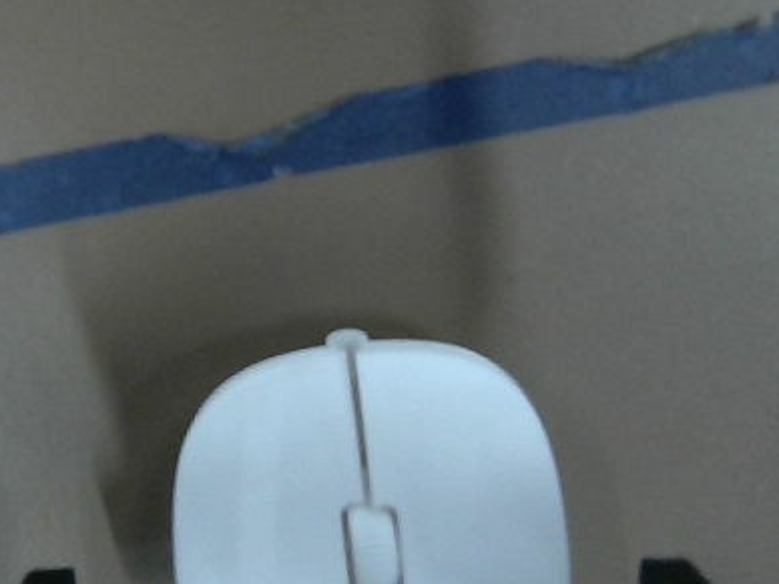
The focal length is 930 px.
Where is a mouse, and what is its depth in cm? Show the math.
Position in the image: (370, 540)
Edge pixels: (173, 529), (565, 529)
Span in pixels = 565 - 173 = 392 px
True span ≈ 5.6 cm
Distance = focal length × true span / span in pixels = 930 × 5.6 / 392 = 13.3 cm
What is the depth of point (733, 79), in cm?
13.2
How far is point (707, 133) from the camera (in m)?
0.14
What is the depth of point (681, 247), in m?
0.14
